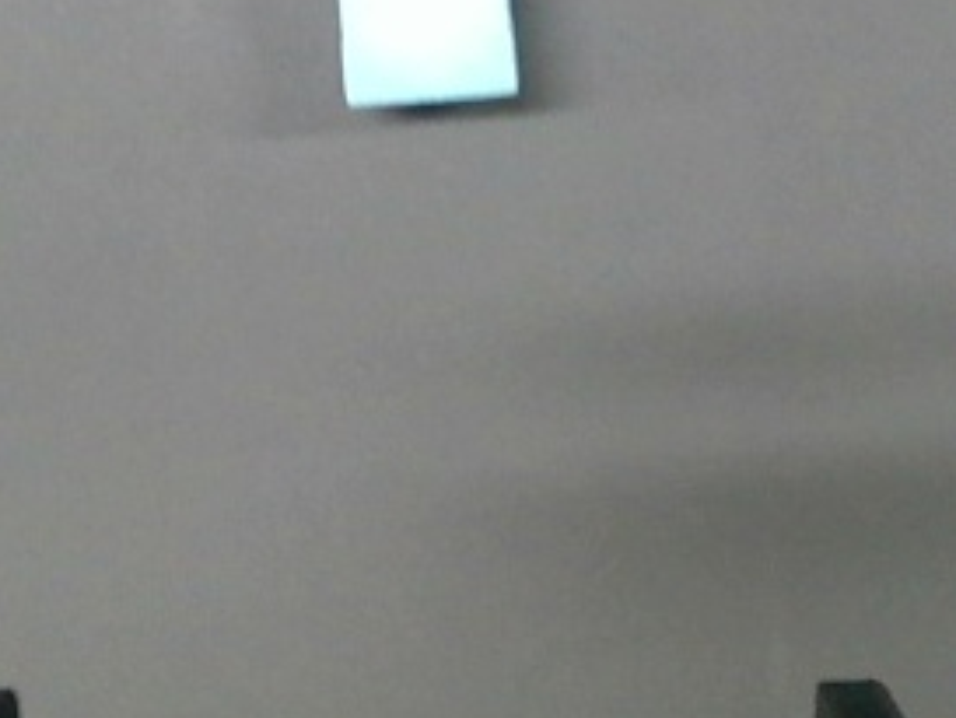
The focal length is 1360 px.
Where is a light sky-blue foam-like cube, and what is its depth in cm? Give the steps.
Location: (425, 33)
Edge pixels: (340, 14), (507, 0)
Apparent size = √((507 − 340)² + (14 − 0)²) = 168 px
True size ≈ 5.8 cm
Depth = focal length × true size / apparent size = 1360 × 5.8 / 168 = 47.0 cm
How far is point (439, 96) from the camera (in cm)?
47.5
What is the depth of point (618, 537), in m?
0.544
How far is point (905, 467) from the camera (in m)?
0.539
